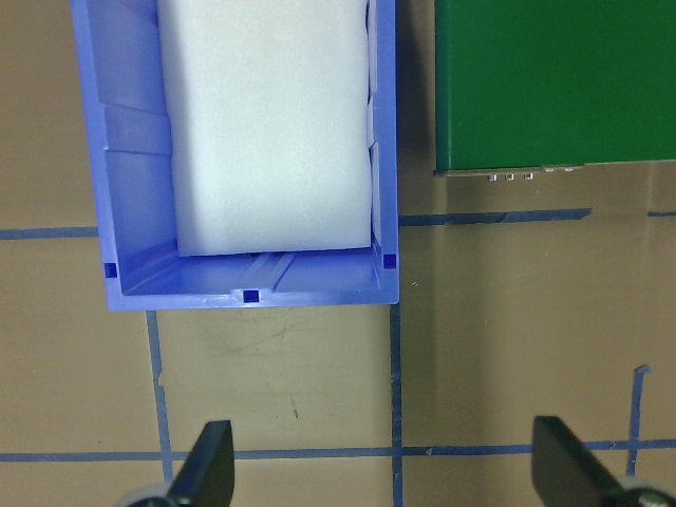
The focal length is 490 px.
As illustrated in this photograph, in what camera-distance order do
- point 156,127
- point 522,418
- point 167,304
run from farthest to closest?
point 522,418
point 156,127
point 167,304

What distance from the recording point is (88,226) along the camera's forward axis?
47.2 cm

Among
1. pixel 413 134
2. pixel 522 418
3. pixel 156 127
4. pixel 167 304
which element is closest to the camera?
pixel 167 304

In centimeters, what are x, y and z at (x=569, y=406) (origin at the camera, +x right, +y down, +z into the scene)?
(22.8, 15.2, 48.9)

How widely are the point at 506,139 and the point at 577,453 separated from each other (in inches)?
11.66

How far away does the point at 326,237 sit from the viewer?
1.406ft

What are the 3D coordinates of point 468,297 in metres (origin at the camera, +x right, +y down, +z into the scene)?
(0.122, 0.042, 0.471)

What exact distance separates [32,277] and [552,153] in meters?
0.492

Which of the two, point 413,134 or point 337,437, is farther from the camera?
point 337,437

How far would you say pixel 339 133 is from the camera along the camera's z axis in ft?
1.356

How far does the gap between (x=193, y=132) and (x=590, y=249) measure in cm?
37.6

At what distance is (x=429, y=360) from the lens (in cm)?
48.5

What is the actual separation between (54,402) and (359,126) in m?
0.423

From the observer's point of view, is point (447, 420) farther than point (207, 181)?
Yes

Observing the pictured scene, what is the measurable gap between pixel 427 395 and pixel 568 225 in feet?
0.701

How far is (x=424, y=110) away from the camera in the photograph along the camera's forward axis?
439 mm

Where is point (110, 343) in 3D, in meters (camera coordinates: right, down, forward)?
(-0.235, 0.091, 0.495)

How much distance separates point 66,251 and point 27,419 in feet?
0.630

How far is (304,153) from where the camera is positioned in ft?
1.368

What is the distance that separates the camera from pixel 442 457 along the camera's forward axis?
505 millimetres

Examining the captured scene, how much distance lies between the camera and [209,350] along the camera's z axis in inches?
19.37

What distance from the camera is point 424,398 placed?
49.3 centimetres

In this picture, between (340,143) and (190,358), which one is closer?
(340,143)
